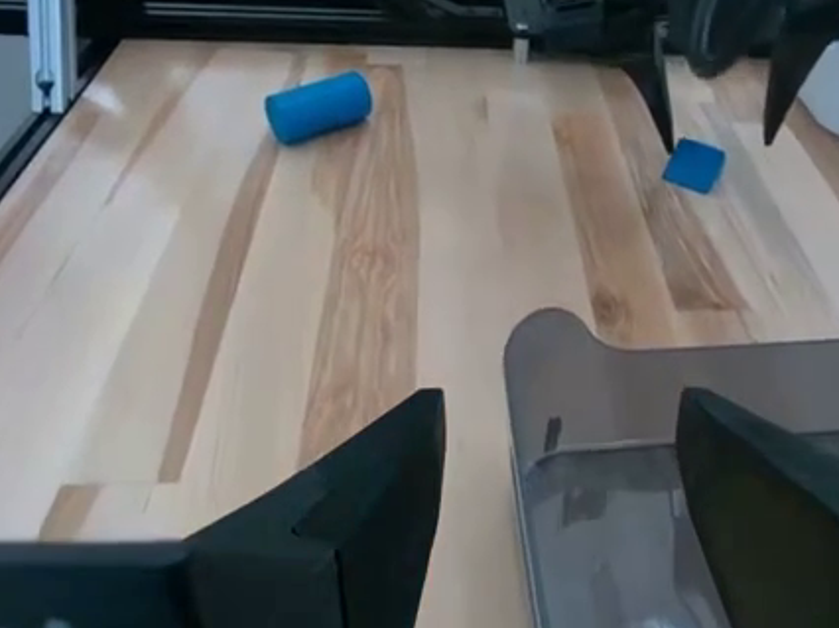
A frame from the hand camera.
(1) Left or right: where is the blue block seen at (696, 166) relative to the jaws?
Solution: right
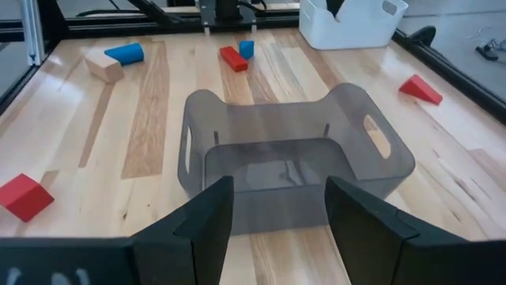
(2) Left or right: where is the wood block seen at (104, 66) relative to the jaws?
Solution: left
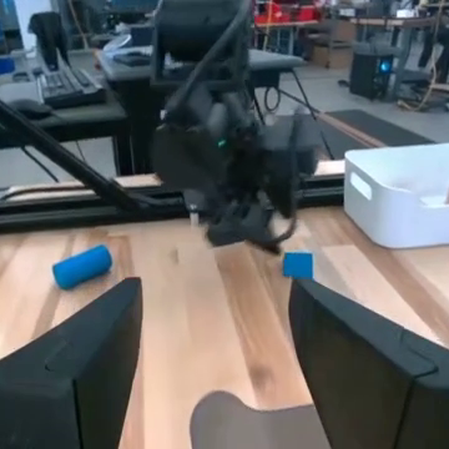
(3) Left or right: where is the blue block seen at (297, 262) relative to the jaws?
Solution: right
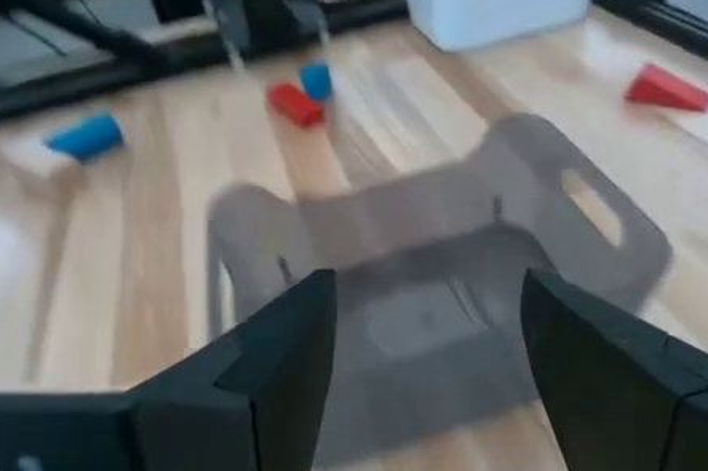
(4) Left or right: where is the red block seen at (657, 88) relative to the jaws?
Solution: right
